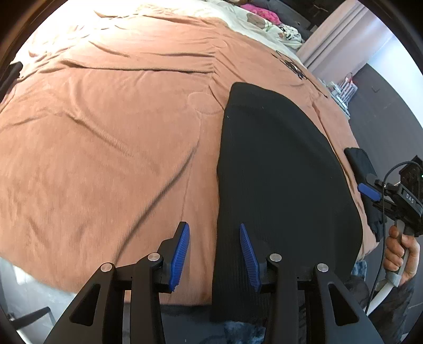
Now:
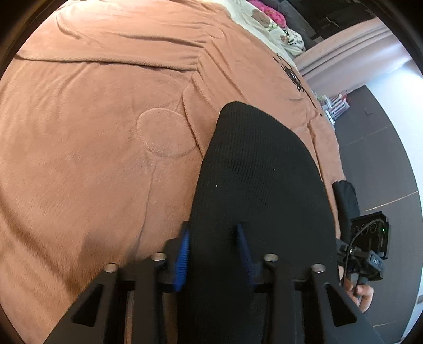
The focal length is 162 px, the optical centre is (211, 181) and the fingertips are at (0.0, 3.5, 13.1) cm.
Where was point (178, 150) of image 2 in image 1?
[213, 110]
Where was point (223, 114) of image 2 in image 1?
[232, 90]
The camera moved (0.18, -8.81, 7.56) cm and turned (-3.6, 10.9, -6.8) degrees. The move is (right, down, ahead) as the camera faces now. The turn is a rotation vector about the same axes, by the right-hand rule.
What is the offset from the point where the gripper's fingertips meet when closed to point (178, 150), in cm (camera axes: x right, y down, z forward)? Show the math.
Match in image 1: (213, 110)
Lens distortion: too large to triangulate
Depth by eye ≈ 12.5 cm
Right of the camera = (x - centre x) * depth / focal length = (178 - 211) * 12.5 / 162 = -2.5 cm
Down from the camera = (y - centre y) * depth / focal length = (150 - 181) * 12.5 / 162 = -2.4 cm
From the fingertips = (right, down, depth) - fingertips = (-2.5, -2.4, 12.5) - (0.0, 3.5, 13.1) = (-2.5, -5.9, -0.6) cm
Is that point where the fingertips would close? no
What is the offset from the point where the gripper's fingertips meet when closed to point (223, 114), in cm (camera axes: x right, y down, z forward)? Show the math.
Match in image 1: (232, 90)
Lens distortion: too large to triangulate
Depth by eye ≈ 14.0 cm
Right of the camera ≈ 1.1 cm
Down from the camera ≈ -6.2 cm
From the fingertips = (right, down, depth) - fingertips = (1.1, -6.2, 14.0) - (0.0, 3.5, 13.1) = (1.1, -9.7, 0.9) cm
Is that point where the fingertips would close? no
